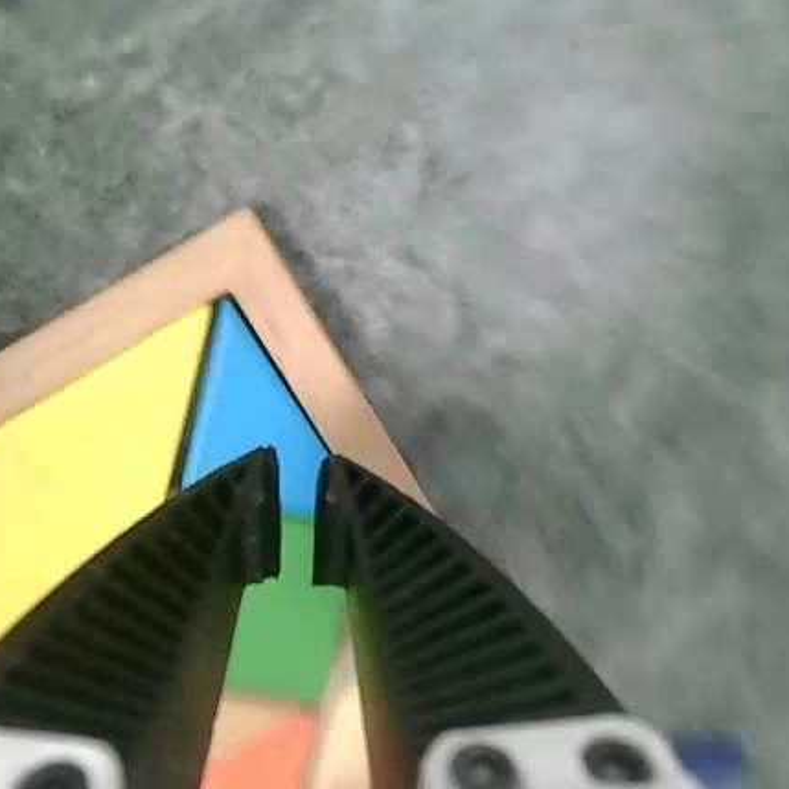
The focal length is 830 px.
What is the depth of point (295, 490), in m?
0.148
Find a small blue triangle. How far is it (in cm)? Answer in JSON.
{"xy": [245, 411], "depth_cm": 14.3}
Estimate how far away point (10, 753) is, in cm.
7.1
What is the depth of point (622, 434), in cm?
16.0
